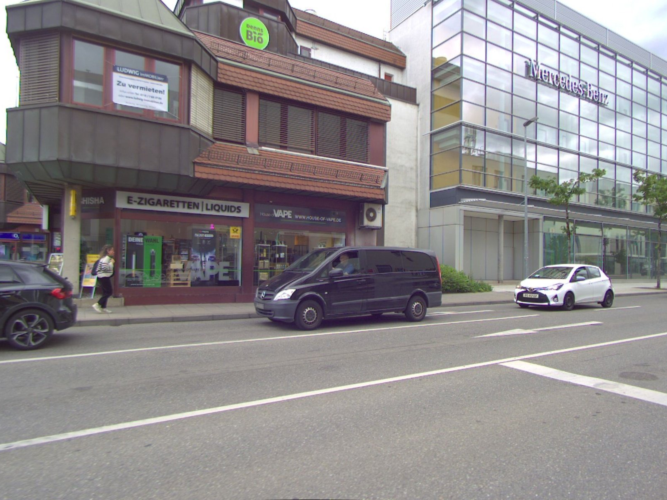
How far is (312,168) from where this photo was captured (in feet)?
46.4

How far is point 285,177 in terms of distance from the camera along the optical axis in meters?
13.3

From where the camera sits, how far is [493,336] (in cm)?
827

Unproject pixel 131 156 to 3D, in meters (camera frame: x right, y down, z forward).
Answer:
(-5.36, -2.38, 10.68)

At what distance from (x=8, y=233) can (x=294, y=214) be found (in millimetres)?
24441

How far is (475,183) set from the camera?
23.8 metres

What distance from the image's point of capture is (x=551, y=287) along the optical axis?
13731 millimetres

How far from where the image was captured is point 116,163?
10.5 meters

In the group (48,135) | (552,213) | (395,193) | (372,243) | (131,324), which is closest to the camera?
(131,324)

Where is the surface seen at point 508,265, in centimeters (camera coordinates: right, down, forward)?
(1198, 100, 2870)

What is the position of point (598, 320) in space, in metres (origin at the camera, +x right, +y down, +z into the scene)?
(6.69, 1.73, 10.71)

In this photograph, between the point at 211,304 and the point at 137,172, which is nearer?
the point at 137,172

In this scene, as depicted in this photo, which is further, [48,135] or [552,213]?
[552,213]

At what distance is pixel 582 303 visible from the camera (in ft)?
52.0

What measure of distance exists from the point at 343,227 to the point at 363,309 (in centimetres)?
634

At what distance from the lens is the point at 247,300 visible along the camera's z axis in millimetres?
13605

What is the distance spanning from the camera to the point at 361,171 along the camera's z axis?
15661mm

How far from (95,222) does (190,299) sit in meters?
8.46

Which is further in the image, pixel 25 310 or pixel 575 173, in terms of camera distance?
pixel 575 173

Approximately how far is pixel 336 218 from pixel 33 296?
10567mm

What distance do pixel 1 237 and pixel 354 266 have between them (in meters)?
28.9

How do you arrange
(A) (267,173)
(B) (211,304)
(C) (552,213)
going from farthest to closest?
1. (C) (552,213)
2. (A) (267,173)
3. (B) (211,304)

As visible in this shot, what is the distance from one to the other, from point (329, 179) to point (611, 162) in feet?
91.2
